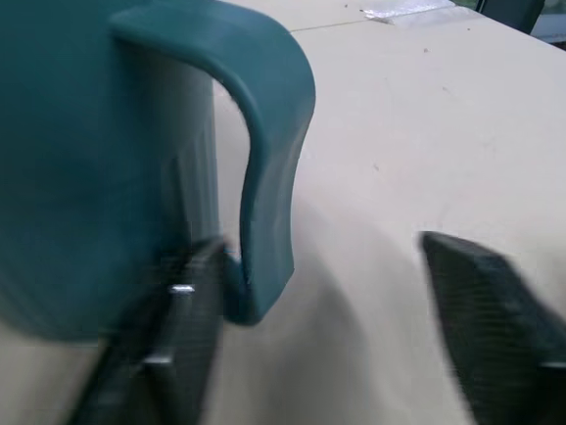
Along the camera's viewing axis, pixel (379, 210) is 153 mm out.
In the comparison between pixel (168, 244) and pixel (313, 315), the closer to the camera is pixel (168, 244).
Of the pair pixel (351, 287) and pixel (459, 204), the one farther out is pixel (459, 204).
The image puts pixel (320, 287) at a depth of 121 mm.
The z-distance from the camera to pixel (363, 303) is 118 mm.
